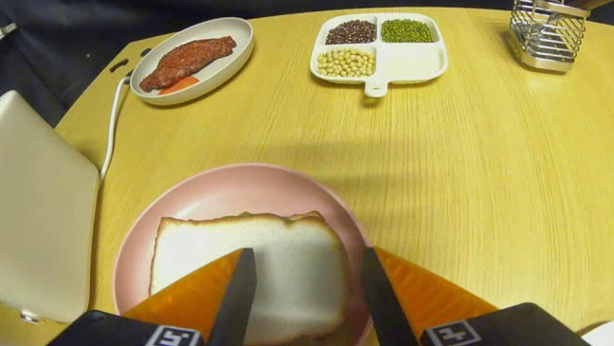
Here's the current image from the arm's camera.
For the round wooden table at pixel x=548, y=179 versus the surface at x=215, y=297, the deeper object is the round wooden table at pixel x=548, y=179.
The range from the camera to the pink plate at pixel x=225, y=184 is 24 cm.
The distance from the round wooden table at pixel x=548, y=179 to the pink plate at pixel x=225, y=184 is 26 cm.
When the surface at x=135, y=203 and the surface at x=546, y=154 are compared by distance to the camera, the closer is the surface at x=546, y=154.
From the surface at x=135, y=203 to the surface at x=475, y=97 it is 37 cm.
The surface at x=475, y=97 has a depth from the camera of 27 cm.
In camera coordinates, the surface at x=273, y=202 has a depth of 23 cm.
